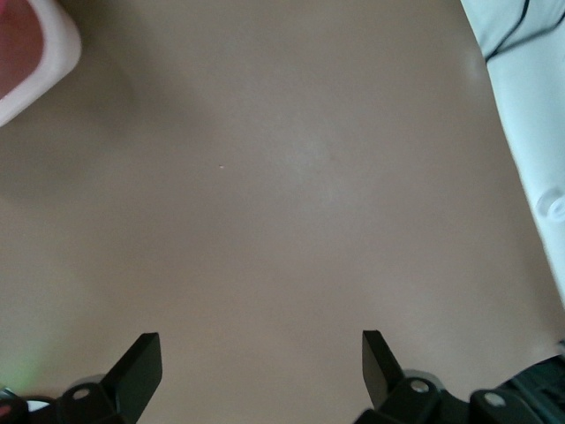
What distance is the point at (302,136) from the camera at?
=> About 532 mm
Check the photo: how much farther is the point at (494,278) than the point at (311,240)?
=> About 112 mm
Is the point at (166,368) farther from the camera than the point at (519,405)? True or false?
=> True
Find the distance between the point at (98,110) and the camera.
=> About 469 mm
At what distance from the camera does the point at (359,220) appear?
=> About 605 mm
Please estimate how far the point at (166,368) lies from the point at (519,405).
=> About 679 mm
